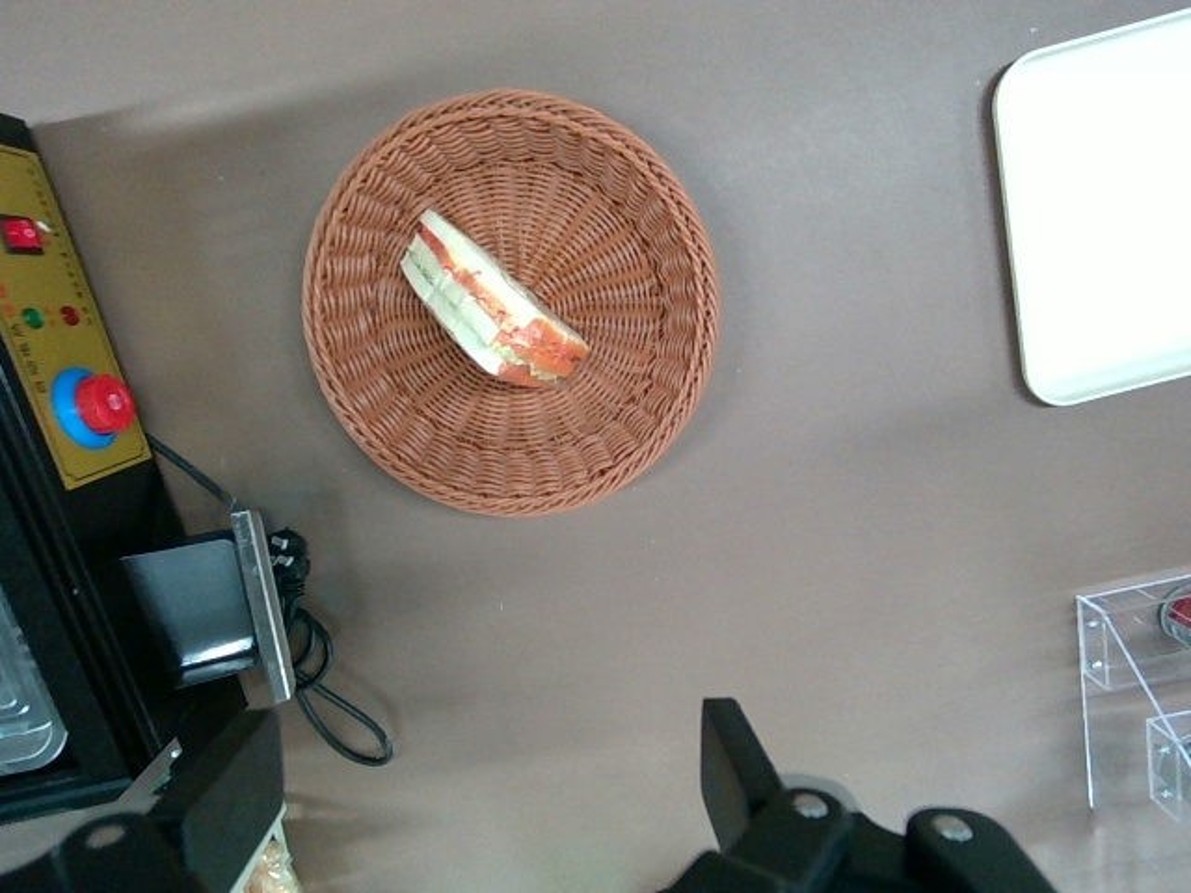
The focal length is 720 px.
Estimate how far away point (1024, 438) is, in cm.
58.9
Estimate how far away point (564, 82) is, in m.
0.52
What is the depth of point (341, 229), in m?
0.50
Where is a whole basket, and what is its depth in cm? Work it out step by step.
Location: (572, 203)
Opposite edges: (510, 92), (510, 514)
Apparent size = 514 - 92 = 422 px
True size ≈ 29.2 cm
Depth = focal length · true size / apparent size = 720 · 29.2 / 422 = 49.8 cm
